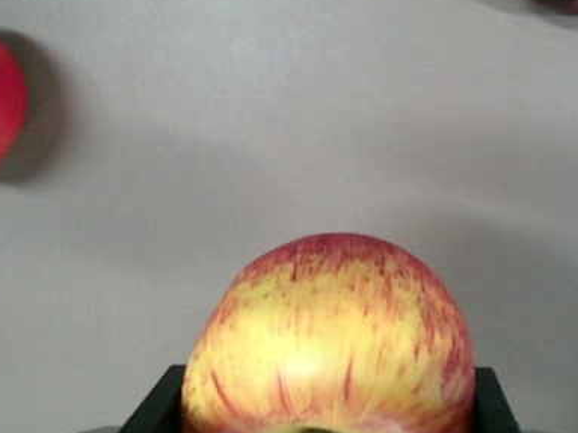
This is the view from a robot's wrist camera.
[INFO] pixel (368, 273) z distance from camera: 13 centimeters
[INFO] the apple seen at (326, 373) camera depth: 12 centimeters
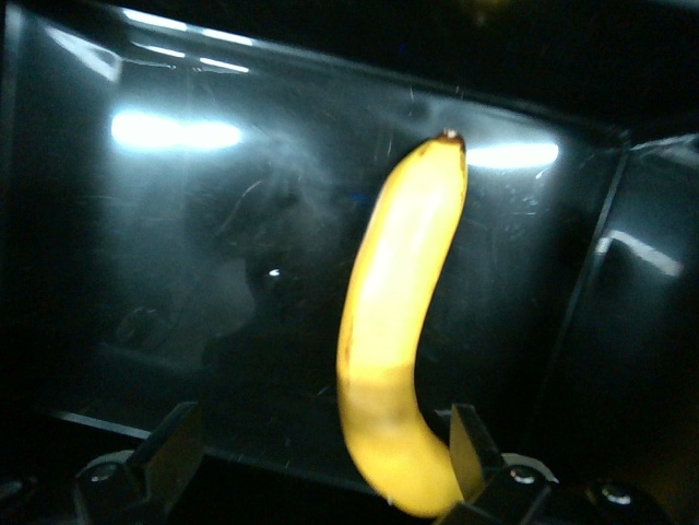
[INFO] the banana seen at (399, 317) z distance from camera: 18 centimeters
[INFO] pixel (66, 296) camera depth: 22 centimeters
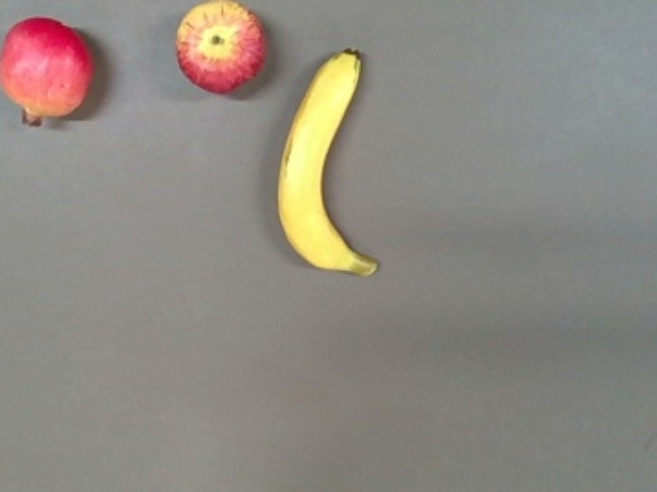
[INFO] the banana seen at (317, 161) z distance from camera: 60 centimeters
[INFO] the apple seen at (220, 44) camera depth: 55 centimeters
